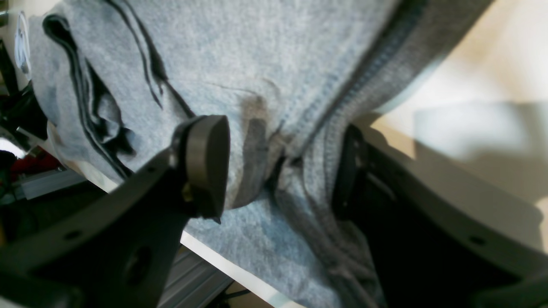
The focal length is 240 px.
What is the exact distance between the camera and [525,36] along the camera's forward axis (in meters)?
0.06

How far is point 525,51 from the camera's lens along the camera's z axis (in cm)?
6.0
